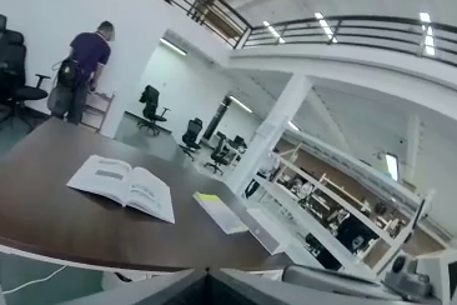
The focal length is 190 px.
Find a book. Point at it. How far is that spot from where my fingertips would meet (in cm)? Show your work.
Where the fingertips would meet: at (215, 264), depth ~ 11.0 cm
Book: at (131, 186), depth ~ 64.2 cm
Forward = object depth - fingertip depth = 64.2 - 11.0 = 53.2 cm
Right of the fingertips ~ -25.9 cm
Down from the fingertips ~ -2.0 cm
Total distance = sqrt(forward**2 + right**2 + down**2) = sqrt(53.2**2 + (-25.9)**2 + (-2.0)**2) = 59.2 cm
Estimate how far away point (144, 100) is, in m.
4.56
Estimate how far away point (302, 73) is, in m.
2.51
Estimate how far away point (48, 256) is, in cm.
30.3
